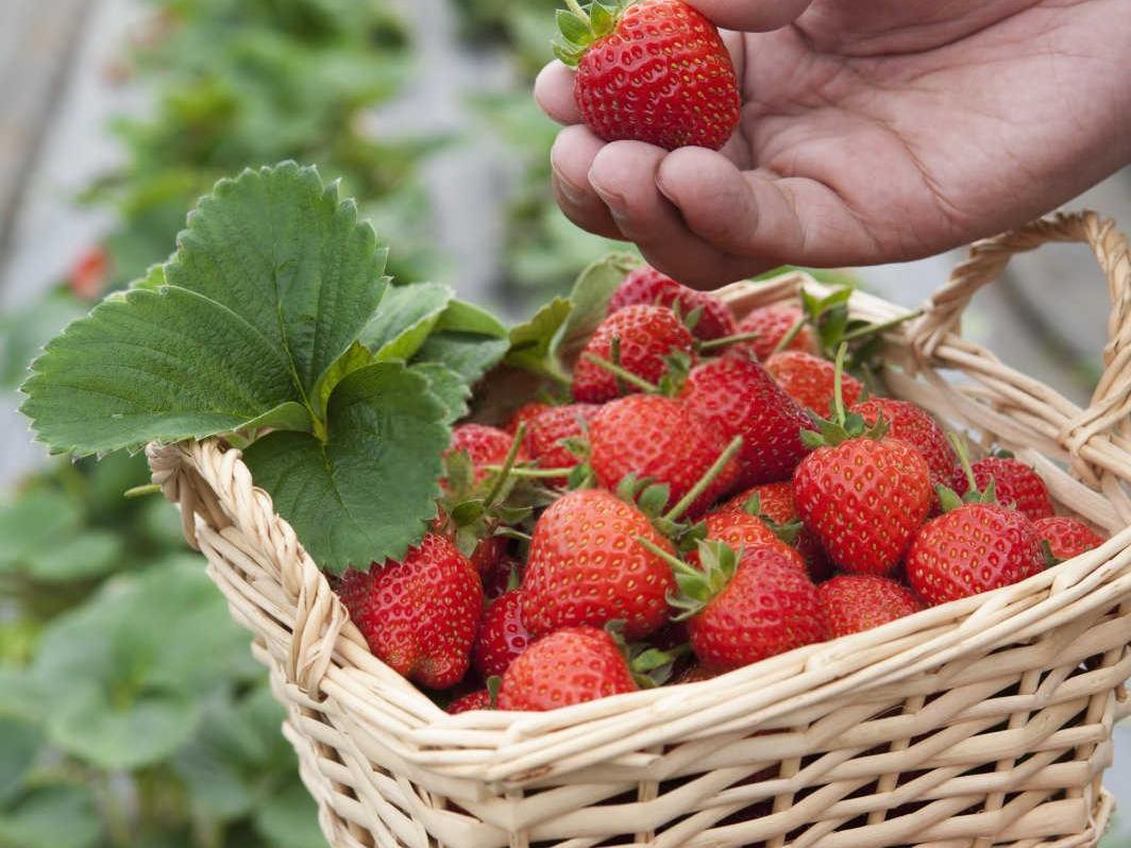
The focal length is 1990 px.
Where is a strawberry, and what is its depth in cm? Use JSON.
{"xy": [861, 490], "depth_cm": 49.0}
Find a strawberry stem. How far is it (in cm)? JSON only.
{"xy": [532, 472], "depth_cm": 51.9}
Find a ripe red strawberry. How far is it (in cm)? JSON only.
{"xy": [748, 606], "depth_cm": 45.8}
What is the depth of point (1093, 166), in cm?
53.3
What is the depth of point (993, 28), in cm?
56.3
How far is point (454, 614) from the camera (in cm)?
48.5
